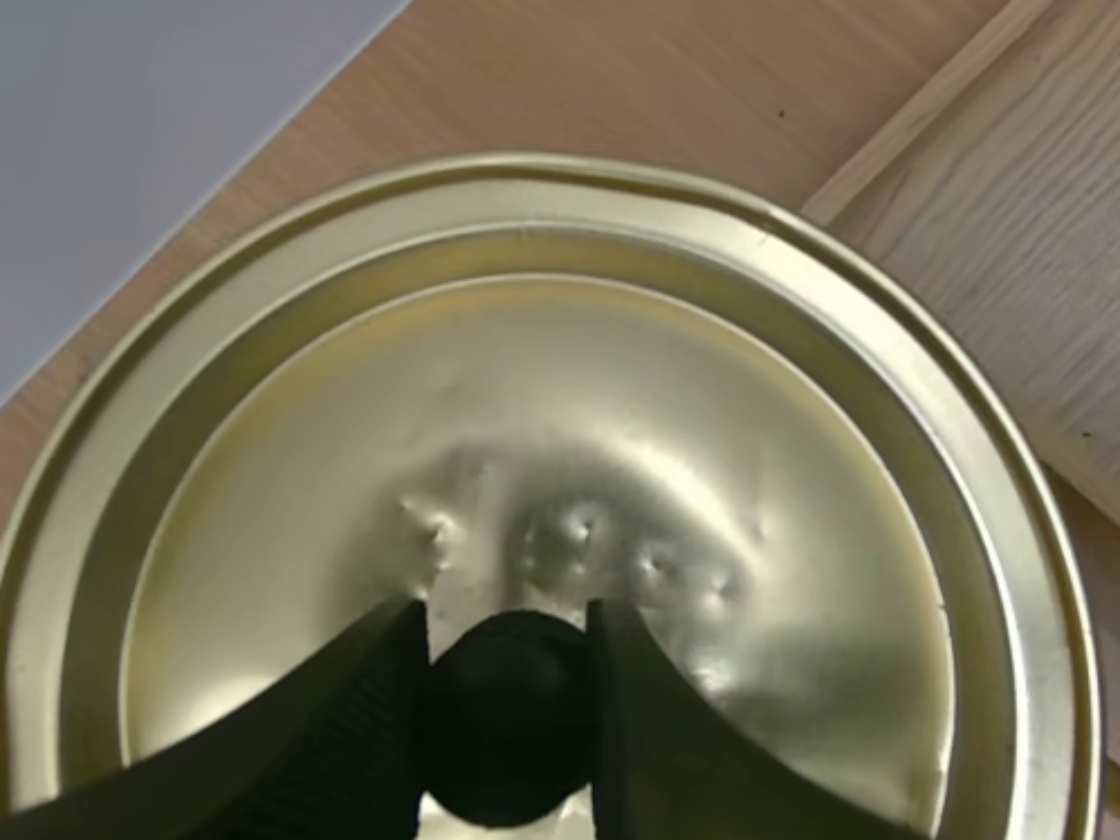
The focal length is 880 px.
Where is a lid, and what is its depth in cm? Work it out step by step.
Pixel: (479, 387)
Edges: (44, 454), (1078, 593)
Apparent span = √((1078 − 44)² + (593 − 454)²) = 1043 px
Real span ≈ 16.2 cm
Distance = focal length × real span ÷ apparent span = 880 × 16.2 ÷ 1043 = 13.7 cm
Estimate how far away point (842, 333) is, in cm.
13.5
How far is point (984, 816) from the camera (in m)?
0.135
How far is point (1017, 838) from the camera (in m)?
0.133
